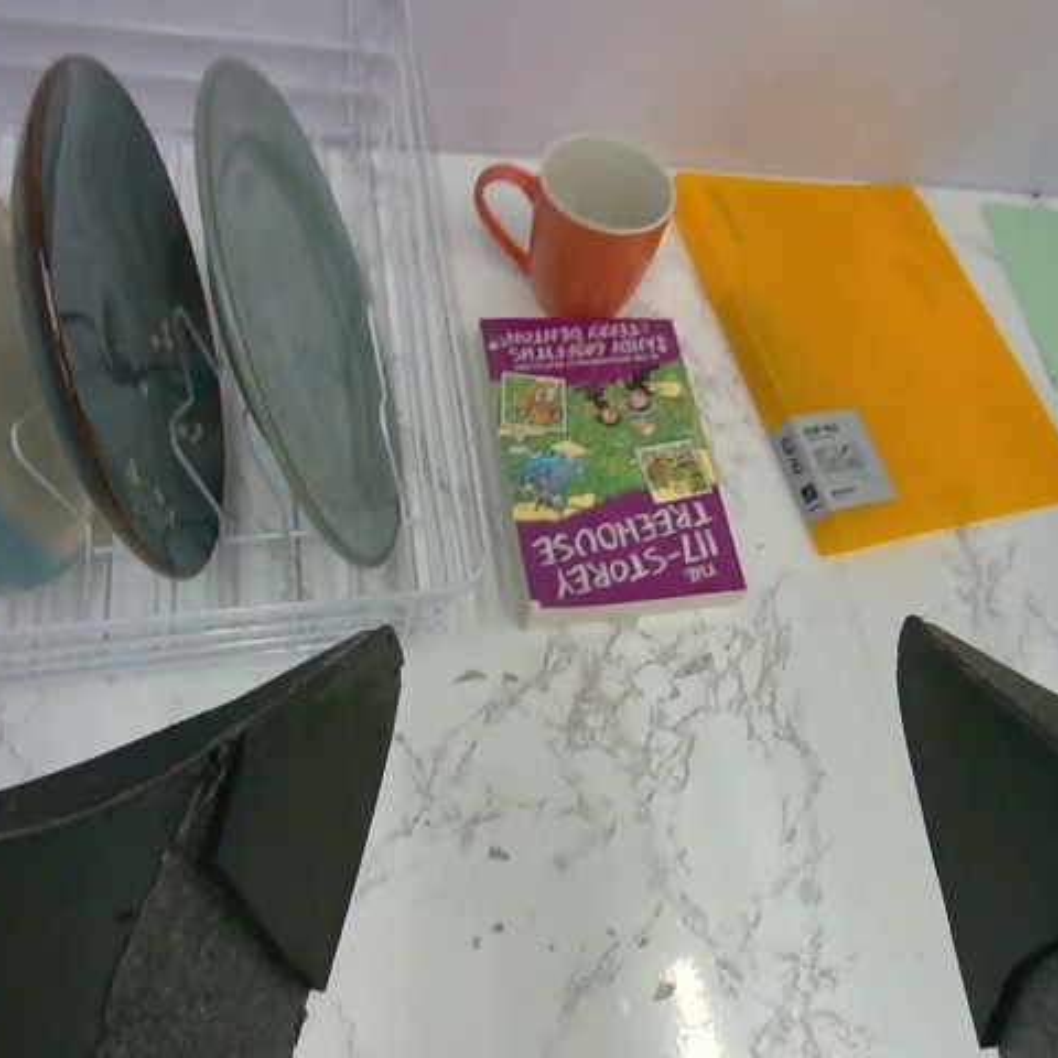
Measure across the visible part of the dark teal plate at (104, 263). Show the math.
Physical size ~ 19.6 cm
Edges: (56, 65), (176, 576)
Size in pixels = sqrt((176 - 56)**2 + (576 - 65)**2) = 525 px
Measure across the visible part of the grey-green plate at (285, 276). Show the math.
Physical size ~ 20.6 cm
Edges: (225, 59), (363, 565)
Size in pixels = sqrt((363 - 225)**2 + (565 - 59)**2) = 524 px
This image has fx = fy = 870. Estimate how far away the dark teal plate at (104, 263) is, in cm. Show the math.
Distance = focal length * physical size / size in pixels = 870 * 19.6 / 525 = 32.5 cm
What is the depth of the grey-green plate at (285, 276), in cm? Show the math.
Distance = focal length * physical size / size in pixels = 870 * 20.6 / 524 = 34.2 cm
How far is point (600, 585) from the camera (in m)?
0.476
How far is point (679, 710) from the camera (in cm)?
48.3
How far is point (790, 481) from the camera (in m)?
0.571
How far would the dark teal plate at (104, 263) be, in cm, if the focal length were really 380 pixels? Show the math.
Distance = focal length * physical size / size in pixels = 380 * 19.6 / 525 = 14.2 cm
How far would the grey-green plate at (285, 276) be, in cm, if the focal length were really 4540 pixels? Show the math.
Distance = focal length * physical size / size in pixels = 4540 * 20.6 / 524 = 178.5 cm
